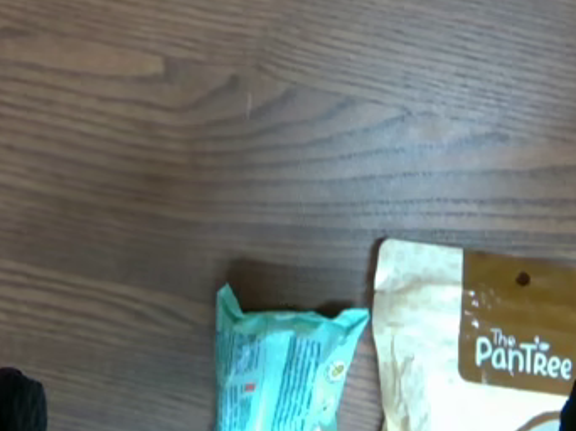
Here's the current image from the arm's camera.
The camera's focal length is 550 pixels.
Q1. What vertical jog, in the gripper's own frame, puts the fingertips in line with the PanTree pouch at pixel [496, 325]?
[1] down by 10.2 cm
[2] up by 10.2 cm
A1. [1]

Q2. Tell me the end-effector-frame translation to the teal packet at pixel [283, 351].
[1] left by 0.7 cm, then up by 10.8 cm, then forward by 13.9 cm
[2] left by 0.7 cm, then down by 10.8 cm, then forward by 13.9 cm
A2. [2]

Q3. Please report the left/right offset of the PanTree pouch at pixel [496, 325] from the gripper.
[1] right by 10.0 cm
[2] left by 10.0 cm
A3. [1]

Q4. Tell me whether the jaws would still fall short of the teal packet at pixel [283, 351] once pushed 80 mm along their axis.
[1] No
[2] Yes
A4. [2]

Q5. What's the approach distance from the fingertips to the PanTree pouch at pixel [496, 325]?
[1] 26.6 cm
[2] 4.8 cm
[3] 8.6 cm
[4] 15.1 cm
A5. [4]

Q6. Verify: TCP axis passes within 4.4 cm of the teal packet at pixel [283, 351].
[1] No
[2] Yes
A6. [1]

